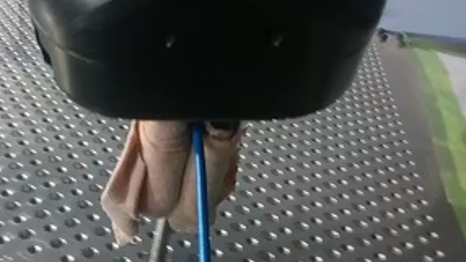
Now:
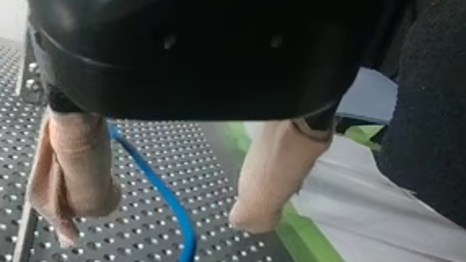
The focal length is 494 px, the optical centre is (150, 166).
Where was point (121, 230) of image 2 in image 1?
[269, 211]
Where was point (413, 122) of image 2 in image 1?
out of view
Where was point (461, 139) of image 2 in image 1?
out of view
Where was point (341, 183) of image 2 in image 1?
out of view
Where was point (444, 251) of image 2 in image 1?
out of view
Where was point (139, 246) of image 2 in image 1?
[286, 231]
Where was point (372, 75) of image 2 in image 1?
out of view
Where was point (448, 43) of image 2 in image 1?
out of view
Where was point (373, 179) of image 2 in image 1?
out of view
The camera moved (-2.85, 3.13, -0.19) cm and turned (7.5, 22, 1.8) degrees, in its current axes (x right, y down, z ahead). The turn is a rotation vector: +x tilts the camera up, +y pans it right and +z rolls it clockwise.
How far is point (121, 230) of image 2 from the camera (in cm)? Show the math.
In image 1: (269, 211)
Lens distortion: small
Without the rotation = (269, 211) rotated by (-7.5, -22, -1.8) degrees = (79, 276)
Disparity in y = 276 - 230 = 46 px
Pixels from centre = 276 - 166 = 110 px
Depth = (focal length * move down - pixels from centre * move ahead) / disparity = (494 * 3.13 - 110 * (-0.19)) / 46 = (1546.22 - (-20.9)) / 46 = 1567.12 / 46 = 34.1 cm
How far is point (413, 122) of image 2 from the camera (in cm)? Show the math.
In image 1: out of view, so can't triangulate
Depth by eye ≈ 78.0 cm
